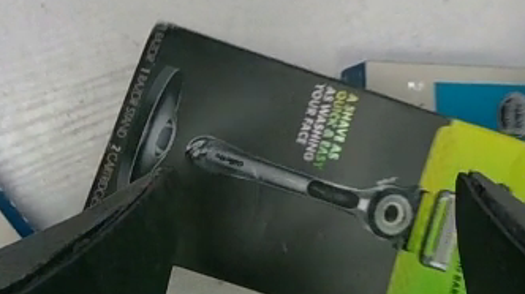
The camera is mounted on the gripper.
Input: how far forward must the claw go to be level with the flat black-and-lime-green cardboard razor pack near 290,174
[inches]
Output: about 2.5in
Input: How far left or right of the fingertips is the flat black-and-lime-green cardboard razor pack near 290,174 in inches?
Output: 0.7in left
